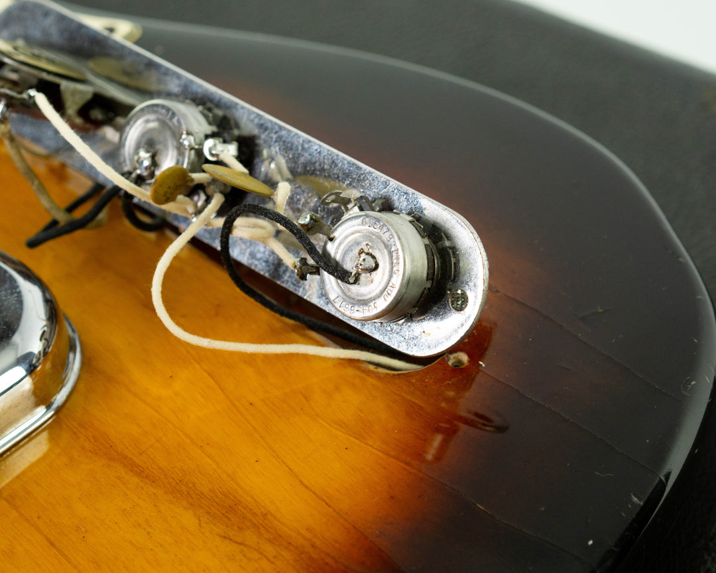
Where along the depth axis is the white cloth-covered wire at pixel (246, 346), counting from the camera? 9.4 inches
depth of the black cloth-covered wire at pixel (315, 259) 8.9 inches
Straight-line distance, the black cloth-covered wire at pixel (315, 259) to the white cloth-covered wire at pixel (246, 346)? 1.1 inches
